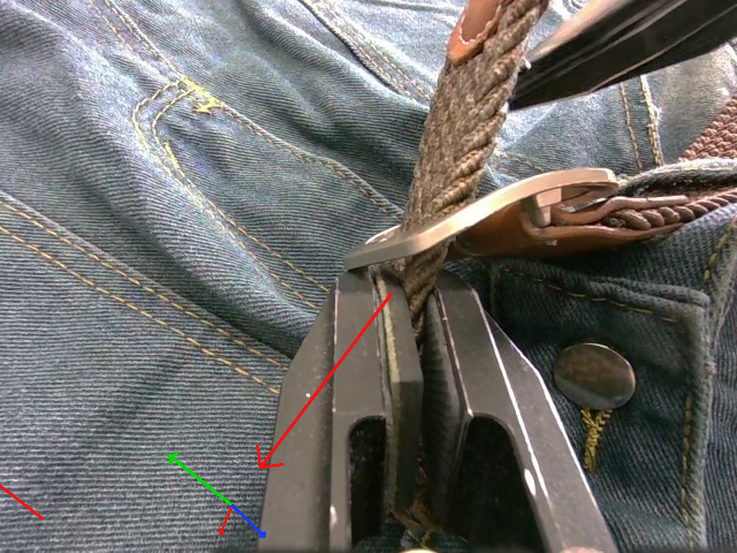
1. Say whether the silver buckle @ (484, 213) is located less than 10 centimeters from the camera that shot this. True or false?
True.
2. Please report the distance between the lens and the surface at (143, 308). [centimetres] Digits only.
10.7
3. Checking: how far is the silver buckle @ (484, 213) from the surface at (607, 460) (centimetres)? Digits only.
5.6
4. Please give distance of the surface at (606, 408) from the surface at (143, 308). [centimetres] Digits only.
10.4
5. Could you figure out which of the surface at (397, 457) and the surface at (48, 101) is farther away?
surface at (48, 101)
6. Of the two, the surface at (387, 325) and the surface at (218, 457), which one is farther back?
surface at (218, 457)
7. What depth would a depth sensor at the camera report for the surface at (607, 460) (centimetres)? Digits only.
8.5
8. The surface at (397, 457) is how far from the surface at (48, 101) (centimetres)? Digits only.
14.4
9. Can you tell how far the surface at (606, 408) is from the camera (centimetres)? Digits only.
8.7
